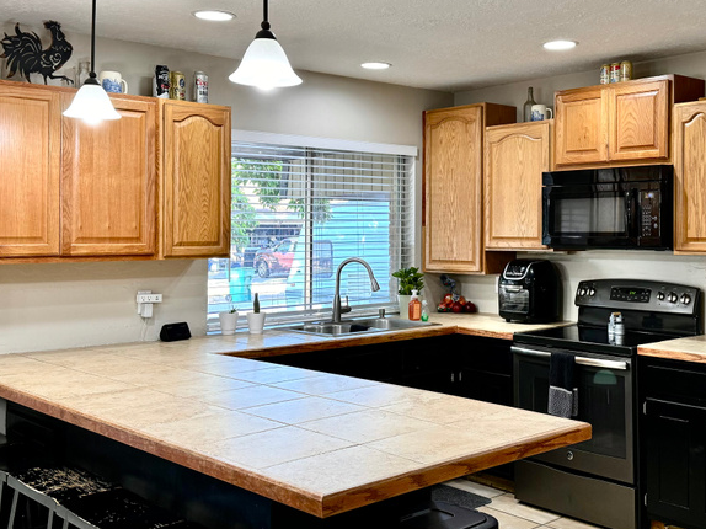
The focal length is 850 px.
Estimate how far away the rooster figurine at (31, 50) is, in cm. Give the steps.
Edges: (2, 51), (72, 51)
Actual size ≈ 30.7 cm
Size in pixels = 72 - 2 = 70 px
Depth = focal length · actual size / size in pixels = 850 · 30.7 / 70 = 372.8 cm
